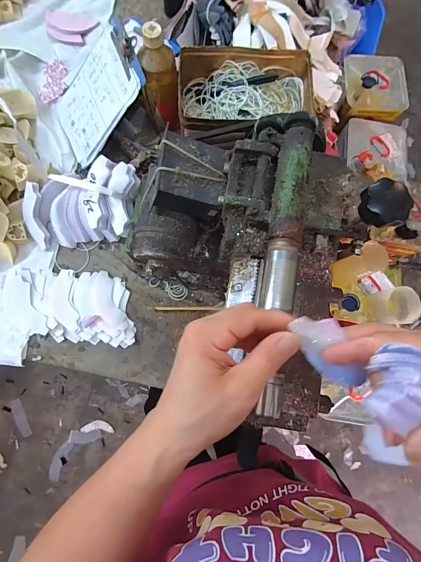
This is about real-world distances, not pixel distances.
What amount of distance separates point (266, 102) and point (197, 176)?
0.826 feet

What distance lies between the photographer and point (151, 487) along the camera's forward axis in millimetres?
182

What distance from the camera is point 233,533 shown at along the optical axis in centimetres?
18.4

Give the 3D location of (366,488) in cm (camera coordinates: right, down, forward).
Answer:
(64.9, 86.0, 115.1)

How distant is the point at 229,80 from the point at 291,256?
0.391m

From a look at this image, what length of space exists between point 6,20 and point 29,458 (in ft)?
4.636

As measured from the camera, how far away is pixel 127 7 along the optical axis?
24.92 inches

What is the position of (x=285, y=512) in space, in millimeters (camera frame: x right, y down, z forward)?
(68, 211, 252)

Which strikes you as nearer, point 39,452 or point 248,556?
point 248,556

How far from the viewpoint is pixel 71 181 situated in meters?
0.487

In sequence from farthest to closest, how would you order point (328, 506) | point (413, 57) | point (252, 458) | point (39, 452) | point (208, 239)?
point (413, 57) > point (39, 452) > point (208, 239) > point (252, 458) > point (328, 506)

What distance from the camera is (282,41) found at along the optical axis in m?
0.521

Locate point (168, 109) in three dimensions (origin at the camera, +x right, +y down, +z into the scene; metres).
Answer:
(-0.077, -0.317, 0.511)

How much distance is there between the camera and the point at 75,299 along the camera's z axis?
1.678 feet

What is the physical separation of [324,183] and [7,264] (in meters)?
0.558

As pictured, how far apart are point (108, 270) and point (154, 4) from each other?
2.076 feet

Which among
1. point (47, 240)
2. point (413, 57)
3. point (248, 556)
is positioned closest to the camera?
point (248, 556)

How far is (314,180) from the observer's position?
1.144 feet

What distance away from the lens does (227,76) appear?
0.493m

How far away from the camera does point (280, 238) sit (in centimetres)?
29.4

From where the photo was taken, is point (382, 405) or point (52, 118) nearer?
point (382, 405)

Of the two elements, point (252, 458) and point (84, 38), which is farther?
point (84, 38)

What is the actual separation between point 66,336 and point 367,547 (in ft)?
1.632
